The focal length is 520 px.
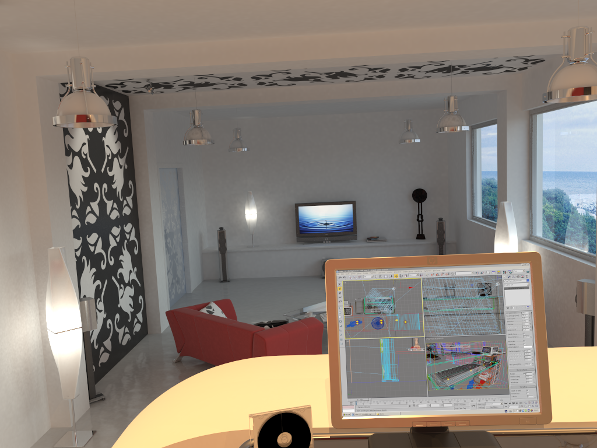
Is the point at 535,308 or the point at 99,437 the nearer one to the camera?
the point at 535,308

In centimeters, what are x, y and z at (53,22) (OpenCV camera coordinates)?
(-177, -145, 373)

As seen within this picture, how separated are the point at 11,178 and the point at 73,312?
1.29 m

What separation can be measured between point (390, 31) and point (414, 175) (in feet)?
24.2

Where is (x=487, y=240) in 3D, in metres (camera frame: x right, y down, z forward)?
(3.26, 0.29, 8.90)

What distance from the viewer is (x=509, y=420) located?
3.53 ft

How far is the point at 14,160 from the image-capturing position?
4577 millimetres

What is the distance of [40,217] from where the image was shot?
476 cm

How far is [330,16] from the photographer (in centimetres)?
390

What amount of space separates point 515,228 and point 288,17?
180 inches

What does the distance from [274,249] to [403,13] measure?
7732 mm

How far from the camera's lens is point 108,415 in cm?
519

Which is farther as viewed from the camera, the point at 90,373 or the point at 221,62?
the point at 90,373

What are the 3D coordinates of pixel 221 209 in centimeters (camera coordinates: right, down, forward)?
(-176, -33, 1185)

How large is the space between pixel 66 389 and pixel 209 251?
22.2 feet

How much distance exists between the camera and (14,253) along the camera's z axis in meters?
4.52

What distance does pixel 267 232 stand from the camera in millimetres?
11861

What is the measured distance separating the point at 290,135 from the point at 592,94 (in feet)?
29.4

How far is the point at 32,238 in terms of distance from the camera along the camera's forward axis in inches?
188

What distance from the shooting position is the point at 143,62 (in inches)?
179

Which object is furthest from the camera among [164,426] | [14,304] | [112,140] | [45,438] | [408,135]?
[408,135]

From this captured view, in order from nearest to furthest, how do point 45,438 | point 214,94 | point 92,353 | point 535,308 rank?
point 535,308 → point 45,438 → point 92,353 → point 214,94

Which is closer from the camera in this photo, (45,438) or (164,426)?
(164,426)
